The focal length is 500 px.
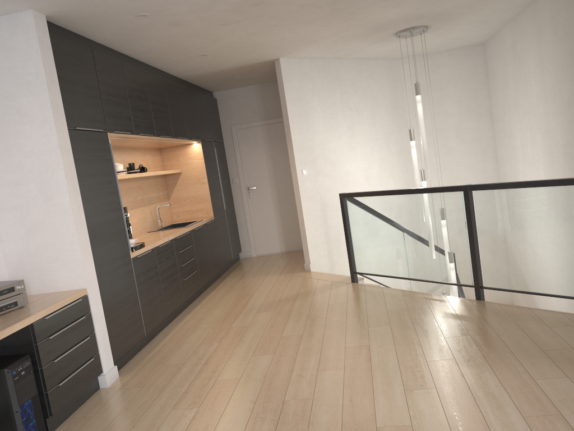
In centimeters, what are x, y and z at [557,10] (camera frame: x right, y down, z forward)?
(258, -195, 474)

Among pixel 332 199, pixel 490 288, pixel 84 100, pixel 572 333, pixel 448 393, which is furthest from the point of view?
pixel 332 199

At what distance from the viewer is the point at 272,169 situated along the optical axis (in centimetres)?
791

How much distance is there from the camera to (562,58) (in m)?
4.77

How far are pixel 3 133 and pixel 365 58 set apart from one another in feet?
16.3

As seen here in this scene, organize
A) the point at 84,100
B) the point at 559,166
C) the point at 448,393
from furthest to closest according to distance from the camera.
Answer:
the point at 559,166 → the point at 84,100 → the point at 448,393

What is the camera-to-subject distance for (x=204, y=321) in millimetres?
4909

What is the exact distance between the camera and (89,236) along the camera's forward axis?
12.1ft

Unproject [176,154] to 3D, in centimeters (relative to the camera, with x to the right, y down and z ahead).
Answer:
(-151, -83, 682)

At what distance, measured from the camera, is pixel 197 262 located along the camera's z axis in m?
5.94

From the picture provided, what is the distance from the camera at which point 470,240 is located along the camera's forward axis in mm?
4251

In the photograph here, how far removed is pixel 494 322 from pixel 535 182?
1.10 meters

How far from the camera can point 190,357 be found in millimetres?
3984

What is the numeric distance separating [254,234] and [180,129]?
260cm

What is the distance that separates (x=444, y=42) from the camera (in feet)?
22.2

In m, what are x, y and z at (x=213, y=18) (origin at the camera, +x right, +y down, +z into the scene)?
(-0.61, -1.65, 4.17)

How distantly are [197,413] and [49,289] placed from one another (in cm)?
148

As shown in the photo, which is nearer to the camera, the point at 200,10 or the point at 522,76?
the point at 200,10

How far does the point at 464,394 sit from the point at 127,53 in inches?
164

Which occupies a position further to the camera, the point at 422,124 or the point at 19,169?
the point at 422,124

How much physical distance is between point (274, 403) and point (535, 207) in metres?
2.42

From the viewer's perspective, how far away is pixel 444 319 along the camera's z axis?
3.97 m

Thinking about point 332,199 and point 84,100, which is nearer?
point 84,100
